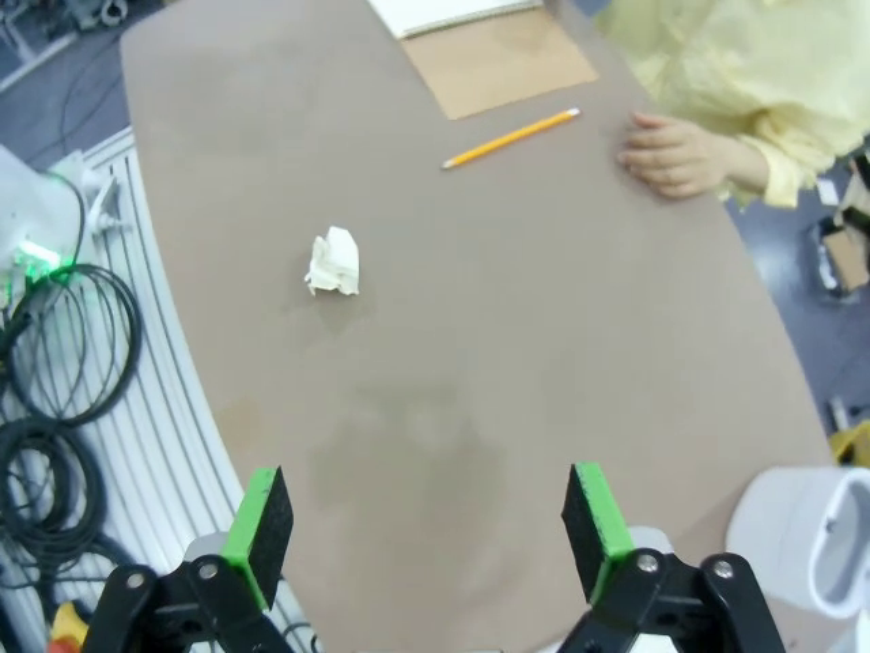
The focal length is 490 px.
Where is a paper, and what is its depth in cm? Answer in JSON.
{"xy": [333, 271], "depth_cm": 42.6}
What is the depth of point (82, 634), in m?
0.431
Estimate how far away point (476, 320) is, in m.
0.453
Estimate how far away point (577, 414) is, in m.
0.442
